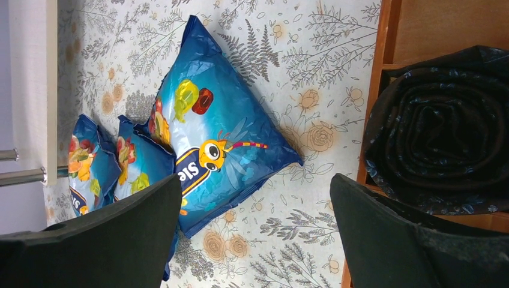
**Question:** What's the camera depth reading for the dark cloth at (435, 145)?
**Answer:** 174 mm

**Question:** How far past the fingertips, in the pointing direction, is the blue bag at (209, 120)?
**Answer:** 115 mm

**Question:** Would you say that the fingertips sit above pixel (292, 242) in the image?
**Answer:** yes

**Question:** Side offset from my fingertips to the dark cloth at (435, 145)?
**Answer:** right 122 mm

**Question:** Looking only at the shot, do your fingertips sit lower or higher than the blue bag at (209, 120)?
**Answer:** lower

